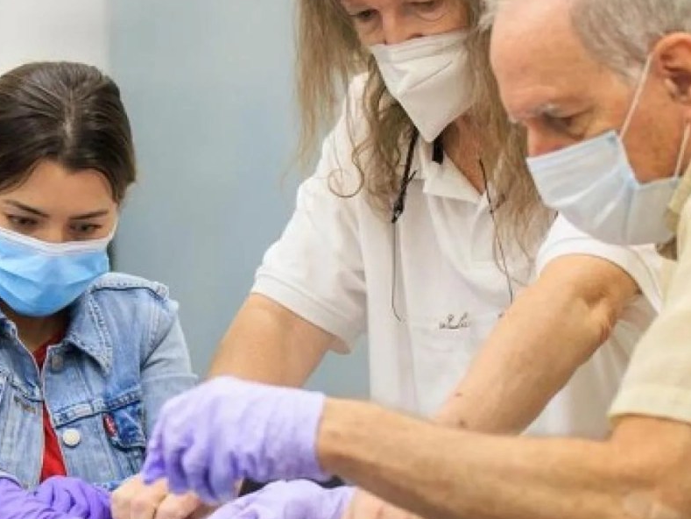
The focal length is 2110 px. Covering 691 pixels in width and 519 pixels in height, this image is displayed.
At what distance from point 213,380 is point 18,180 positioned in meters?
0.36

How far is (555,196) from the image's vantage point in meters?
1.44

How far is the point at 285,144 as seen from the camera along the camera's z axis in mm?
3518

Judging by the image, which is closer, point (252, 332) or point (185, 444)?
point (185, 444)

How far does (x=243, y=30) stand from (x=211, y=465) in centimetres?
229

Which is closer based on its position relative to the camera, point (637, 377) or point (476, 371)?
point (637, 377)

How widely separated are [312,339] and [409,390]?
0.11 m

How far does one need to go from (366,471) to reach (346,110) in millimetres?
654

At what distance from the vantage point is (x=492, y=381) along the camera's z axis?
62.4 inches

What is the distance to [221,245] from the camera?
11.9 feet

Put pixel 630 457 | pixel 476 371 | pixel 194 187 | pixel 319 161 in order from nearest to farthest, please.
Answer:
pixel 630 457, pixel 476 371, pixel 319 161, pixel 194 187

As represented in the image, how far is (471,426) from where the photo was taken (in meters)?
1.57

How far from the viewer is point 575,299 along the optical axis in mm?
1624

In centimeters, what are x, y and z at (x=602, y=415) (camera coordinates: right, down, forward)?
(21, 13, 175)

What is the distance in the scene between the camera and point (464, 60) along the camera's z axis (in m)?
1.71

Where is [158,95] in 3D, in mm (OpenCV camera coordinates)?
(-325, -285, 3688)

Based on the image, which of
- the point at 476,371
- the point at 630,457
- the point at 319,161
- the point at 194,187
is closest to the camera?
the point at 630,457

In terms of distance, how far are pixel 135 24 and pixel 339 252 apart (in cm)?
190

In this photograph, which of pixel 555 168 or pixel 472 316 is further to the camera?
pixel 472 316

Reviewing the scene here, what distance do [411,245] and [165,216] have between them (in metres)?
1.90

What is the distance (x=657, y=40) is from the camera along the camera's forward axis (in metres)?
1.38

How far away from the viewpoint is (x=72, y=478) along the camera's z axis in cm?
172

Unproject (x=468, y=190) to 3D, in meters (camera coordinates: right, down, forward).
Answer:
(0.10, -0.06, 1.79)
